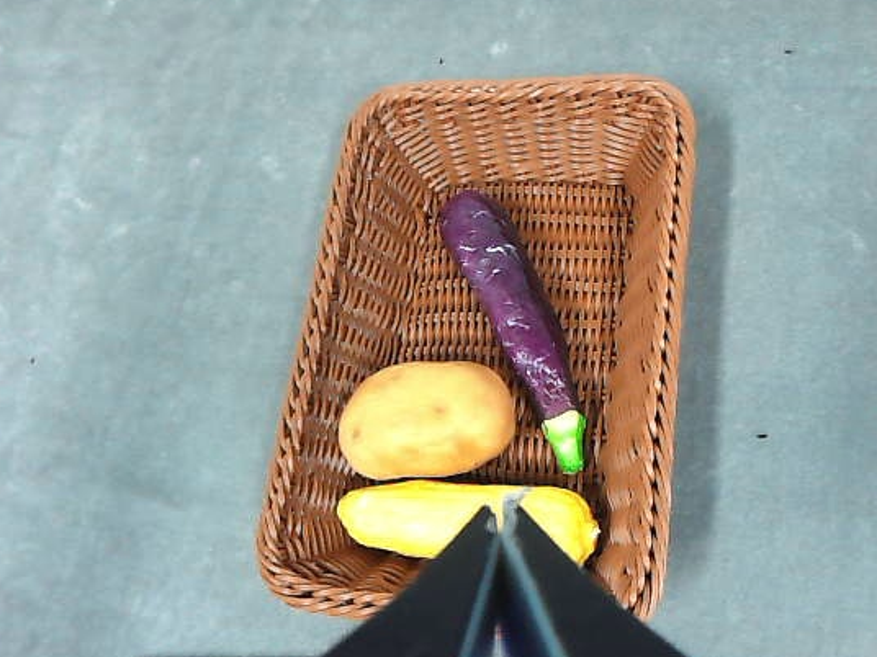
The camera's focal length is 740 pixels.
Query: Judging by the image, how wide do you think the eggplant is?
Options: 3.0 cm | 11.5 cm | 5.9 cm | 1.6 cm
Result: 3.0 cm
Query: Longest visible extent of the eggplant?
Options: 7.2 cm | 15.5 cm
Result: 15.5 cm
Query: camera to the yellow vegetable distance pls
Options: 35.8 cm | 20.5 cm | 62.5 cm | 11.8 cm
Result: 35.8 cm
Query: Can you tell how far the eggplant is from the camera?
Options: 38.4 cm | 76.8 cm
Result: 38.4 cm
